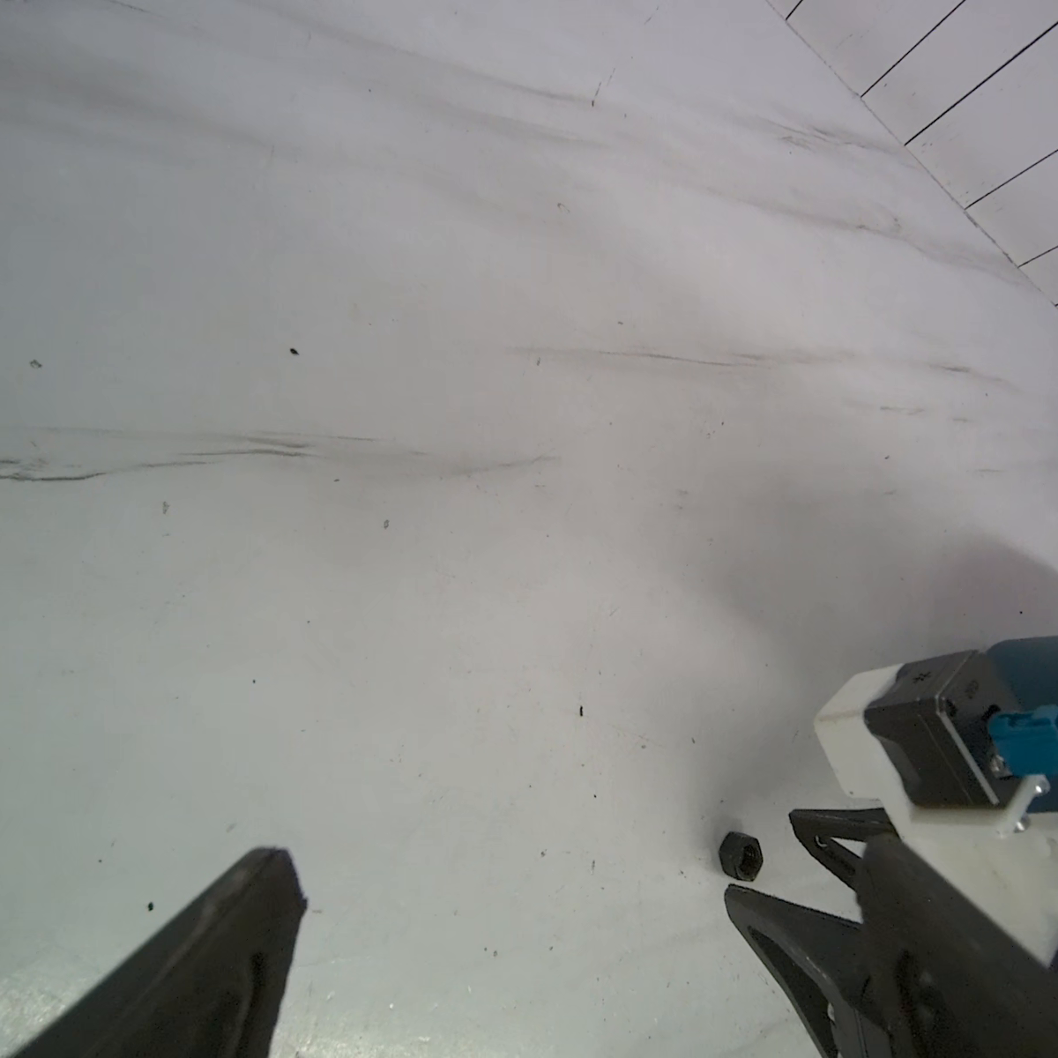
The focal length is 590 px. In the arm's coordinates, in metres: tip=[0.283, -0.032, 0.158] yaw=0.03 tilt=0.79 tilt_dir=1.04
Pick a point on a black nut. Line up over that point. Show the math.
Black nut: pixel (739, 850)
Spot straight below the gripper: (366, 741)
Error right in the image ~ 0.170 m
Error up in the image ~ -0.056 m
Image right, in the arm's axes = (cos(yaw), sin(yaw)) = (cos(0.03), sin(0.03)) = (1.000, 0.030)
Image up, in the arm's axes = (-sin(yaw), cos(yaw)) = (-0.030, 1.000)
Move = error right * image right + error up * image up = 0.170 * (1.000, 0.030) + (-0.056) * (-0.030, 1.000) = (0.172, -0.051) m
Goal = tip + move = (0.283, -0.032) + (0.172, -0.051) = (0.455, -0.083) m
Distance to move = sqrt(0.172**2 + (-0.051)**2) = 0.179 m
Lined up to begin with (within 0.02 m)? 0.179 >= 0.02, so no
